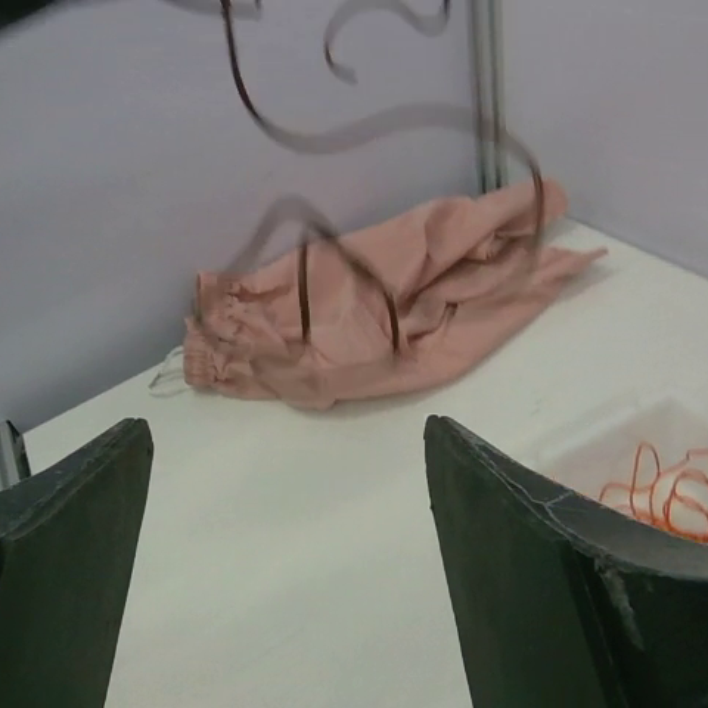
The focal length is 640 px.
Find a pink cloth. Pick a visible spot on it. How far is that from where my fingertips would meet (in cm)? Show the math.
Where the fingertips would meet: at (283, 428), depth ≈ 15.0 cm
Pink cloth: at (469, 288), depth ≈ 69.9 cm
Forward = object depth − fingertip depth = 69.9 − 15.0 = 54.9 cm
Right of the fingertips ≈ 19.8 cm
Down from the fingertips ≈ -9.1 cm
Distance = √(forward² + right² + down²) = √(54.9² + 19.8² + (-9.1)²) = 59.1 cm
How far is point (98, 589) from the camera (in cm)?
10.8
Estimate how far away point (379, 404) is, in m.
0.63
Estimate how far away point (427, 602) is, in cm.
47.1
